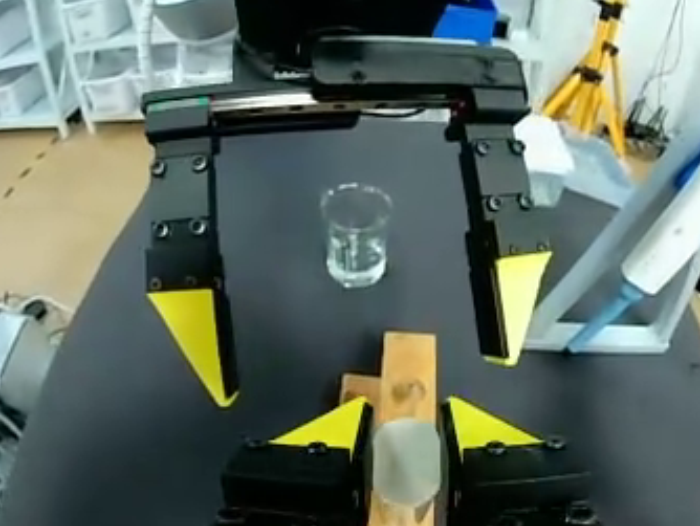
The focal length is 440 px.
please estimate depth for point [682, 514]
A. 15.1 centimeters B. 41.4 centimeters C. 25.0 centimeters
C
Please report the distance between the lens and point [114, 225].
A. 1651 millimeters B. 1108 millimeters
A
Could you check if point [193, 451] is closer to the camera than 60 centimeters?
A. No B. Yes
B
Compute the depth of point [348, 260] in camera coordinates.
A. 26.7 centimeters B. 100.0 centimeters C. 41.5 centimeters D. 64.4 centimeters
C
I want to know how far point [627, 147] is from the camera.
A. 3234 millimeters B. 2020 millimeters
B
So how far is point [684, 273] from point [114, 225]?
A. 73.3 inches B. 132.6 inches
A
